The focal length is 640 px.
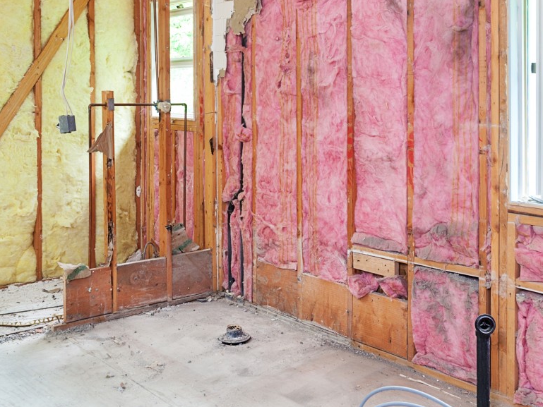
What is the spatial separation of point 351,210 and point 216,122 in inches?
59.4

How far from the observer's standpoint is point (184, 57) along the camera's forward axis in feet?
17.7

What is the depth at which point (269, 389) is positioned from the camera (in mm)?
3303

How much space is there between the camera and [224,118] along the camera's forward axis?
4.76 m

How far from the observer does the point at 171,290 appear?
4716 millimetres

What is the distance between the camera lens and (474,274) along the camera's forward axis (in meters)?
3.13

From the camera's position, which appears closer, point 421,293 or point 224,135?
point 421,293

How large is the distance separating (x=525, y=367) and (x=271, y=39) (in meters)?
2.58

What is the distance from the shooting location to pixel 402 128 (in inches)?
135

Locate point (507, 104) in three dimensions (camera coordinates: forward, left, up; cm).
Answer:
(292, -112, 47)

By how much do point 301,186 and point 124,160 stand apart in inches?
82.1

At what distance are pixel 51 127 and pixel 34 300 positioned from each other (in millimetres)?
1358

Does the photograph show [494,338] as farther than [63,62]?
No

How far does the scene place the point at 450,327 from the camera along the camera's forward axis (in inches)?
130

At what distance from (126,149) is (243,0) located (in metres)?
1.85

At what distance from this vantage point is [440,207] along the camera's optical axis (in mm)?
3282

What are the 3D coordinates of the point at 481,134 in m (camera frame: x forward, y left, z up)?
(3.03, -1.03, 0.34)

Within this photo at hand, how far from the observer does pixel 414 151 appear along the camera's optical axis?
11.1ft

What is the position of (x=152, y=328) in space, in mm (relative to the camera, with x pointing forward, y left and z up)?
(4241, 756, -793)

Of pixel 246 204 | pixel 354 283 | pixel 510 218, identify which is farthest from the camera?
pixel 246 204

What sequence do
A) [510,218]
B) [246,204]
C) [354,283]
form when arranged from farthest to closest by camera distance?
[246,204] > [354,283] > [510,218]

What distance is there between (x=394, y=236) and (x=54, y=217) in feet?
9.76

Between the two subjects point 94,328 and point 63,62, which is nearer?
point 94,328
